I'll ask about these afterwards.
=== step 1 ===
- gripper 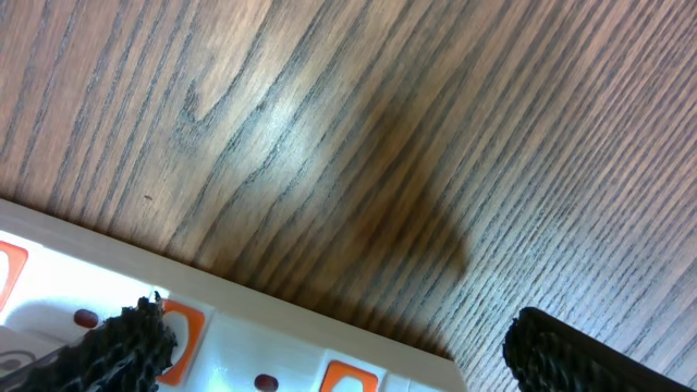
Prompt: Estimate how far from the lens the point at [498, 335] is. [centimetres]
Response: 12.0 cm.

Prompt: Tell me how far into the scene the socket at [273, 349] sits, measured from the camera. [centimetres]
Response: 10.1 cm.

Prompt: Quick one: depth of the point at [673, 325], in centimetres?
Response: 11.7 cm.

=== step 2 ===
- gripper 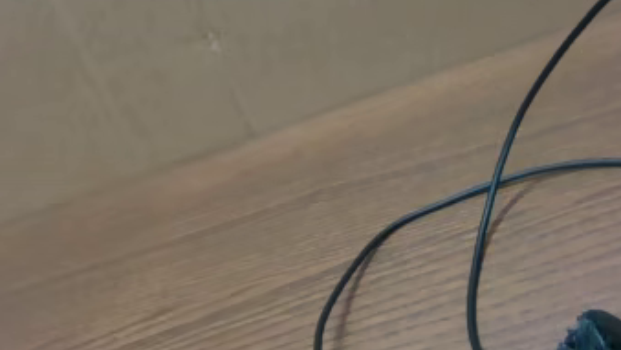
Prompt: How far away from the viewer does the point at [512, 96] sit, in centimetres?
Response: 51.5 cm.

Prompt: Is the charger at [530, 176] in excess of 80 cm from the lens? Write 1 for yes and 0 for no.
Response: 0

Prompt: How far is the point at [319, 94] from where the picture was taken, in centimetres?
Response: 63.4 cm.

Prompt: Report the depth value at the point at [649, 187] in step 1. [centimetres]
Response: 10.8 cm.

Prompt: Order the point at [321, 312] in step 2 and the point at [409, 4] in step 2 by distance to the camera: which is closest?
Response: The point at [321, 312] in step 2.

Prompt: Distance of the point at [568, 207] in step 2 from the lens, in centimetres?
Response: 37.7 cm.

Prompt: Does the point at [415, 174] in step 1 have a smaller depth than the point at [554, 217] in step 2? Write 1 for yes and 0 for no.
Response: 1

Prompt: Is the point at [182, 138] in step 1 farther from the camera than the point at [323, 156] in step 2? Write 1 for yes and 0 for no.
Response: 0

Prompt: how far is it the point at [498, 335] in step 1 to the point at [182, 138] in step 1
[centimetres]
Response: 12.4 cm.

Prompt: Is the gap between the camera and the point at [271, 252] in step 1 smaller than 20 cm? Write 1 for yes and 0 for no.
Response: 1

